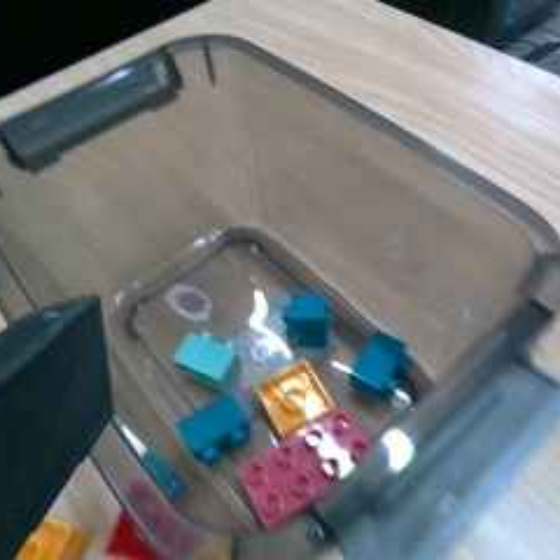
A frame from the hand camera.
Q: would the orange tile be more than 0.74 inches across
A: yes
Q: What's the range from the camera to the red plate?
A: Looks like 9.8 inches.
